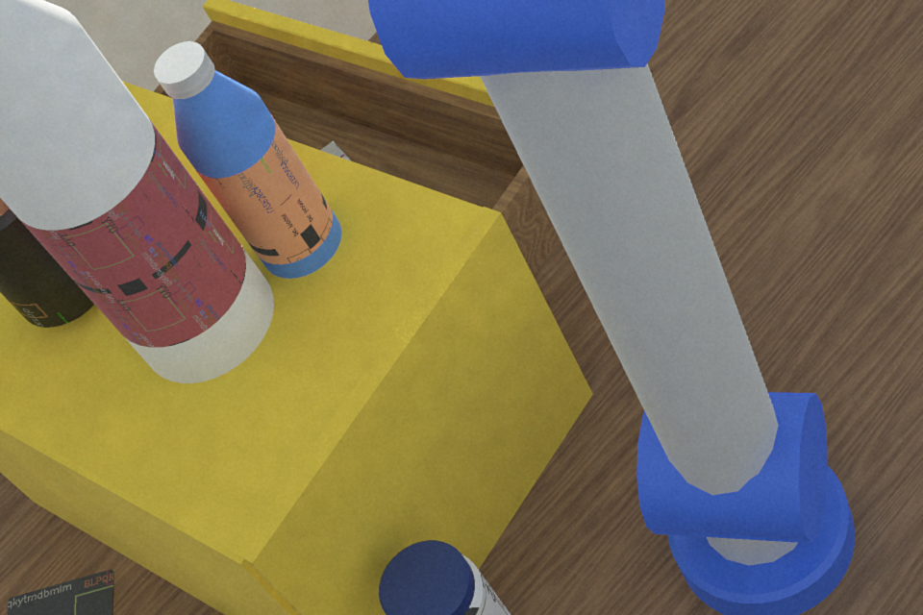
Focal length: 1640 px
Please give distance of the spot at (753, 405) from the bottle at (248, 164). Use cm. 30.8 cm.
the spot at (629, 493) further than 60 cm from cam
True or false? True.
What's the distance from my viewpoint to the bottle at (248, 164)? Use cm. 92.0 cm.
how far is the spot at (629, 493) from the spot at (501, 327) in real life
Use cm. 15.5 cm.
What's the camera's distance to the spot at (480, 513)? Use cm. 106.6 cm.
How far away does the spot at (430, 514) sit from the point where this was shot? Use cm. 101.8 cm.
